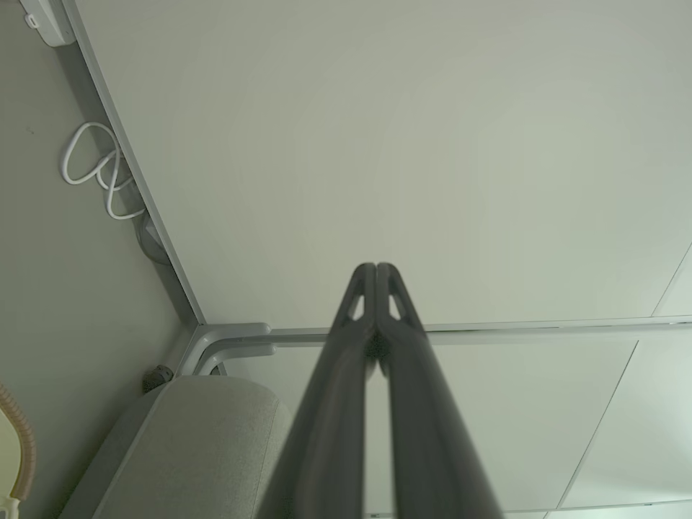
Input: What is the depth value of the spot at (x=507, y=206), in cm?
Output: ~69.2 centimeters
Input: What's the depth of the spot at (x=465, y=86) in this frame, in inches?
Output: ~22.5 inches
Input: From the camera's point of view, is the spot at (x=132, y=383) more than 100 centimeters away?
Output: no
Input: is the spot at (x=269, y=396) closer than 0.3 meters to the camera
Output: no
